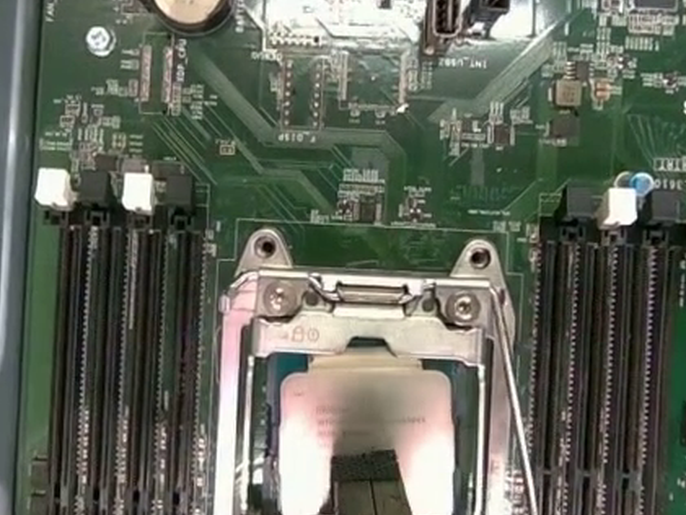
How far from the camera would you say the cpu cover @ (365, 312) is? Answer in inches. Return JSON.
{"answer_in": 6.5}
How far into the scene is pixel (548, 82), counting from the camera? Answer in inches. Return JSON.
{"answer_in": 6.6}
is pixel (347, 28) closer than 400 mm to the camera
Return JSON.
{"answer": true}
